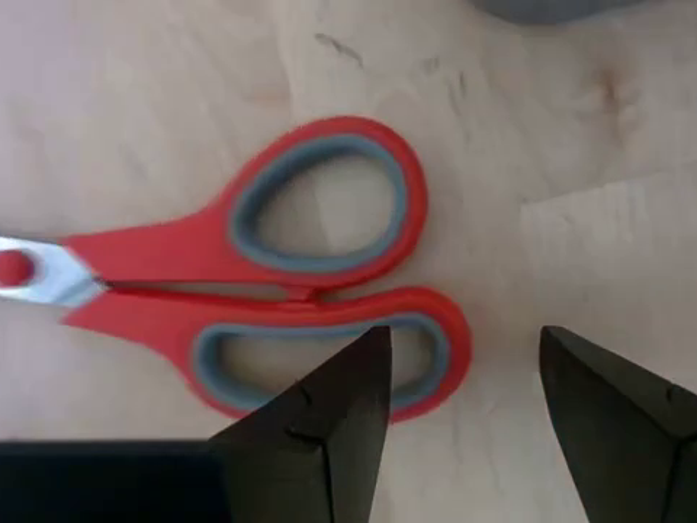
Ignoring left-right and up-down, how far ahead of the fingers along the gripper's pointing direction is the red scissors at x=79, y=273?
19 mm

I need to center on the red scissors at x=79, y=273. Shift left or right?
Left

